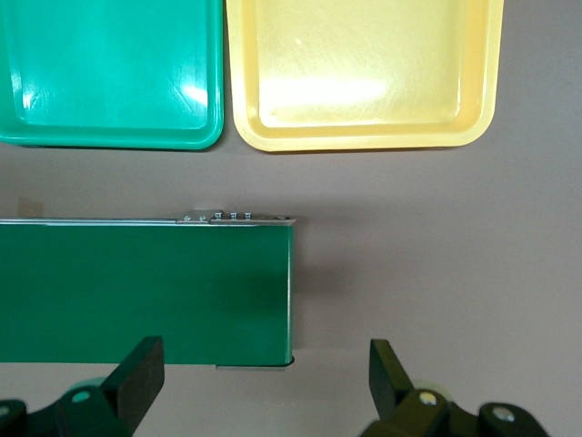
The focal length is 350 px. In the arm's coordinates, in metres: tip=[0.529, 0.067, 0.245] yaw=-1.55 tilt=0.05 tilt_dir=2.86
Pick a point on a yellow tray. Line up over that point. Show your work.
Yellow tray: pixel (346, 75)
Going straight down, the gripper lands at: (283, 249)
Offset right in the image ≈ 0.069 m
Offset up in the image ≈ 0.176 m
Image right, in the arm's axes = (cos(yaw), sin(yaw)) = (cos(-1.55), sin(-1.55)) = (0.021, -1.000)
Image up, in the arm's axes = (-sin(yaw), cos(yaw)) = (1.000, 0.021)
Move = offset right * image right + offset up * image up = 0.069 * (0.021, -1.000) + 0.176 * (1.000, 0.021) = (0.177, -0.065) m
Goal = tip + move = (0.529, 0.067) + (0.177, -0.065) = (0.706, 0.002) m
Length of the move = sqrt(0.177^2 + (-0.065)^2) = 0.189 m
Lined up before the move (within 0.02 m)? 0.189 >= 0.02, so no
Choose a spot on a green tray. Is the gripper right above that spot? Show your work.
Green tray: pixel (100, 73)
Going straight down, the gripper lands at: (283, 249)
Offset right in the image ≈ -0.196 m
Offset up in the image ≈ 0.181 m
Image right, in the arm's axes = (cos(yaw), sin(yaw)) = (cos(-1.55), sin(-1.55)) = (0.021, -1.000)
Image up, in the arm's axes = (-sin(yaw), cos(yaw)) = (1.000, 0.021)
Move = offset right * image right + offset up * image up = -0.196 * (0.021, -1.000) + 0.181 * (1.000, 0.021) = (0.177, 0.200) m
Goal = tip + move = (0.529, 0.067) + (0.177, 0.200) = (0.706, 0.267) m
Length of the move = sqrt(0.177^2 + 0.200^2) = 0.267 m
Lined up (within 0.02 m)? 0.267 >= 0.02, so no
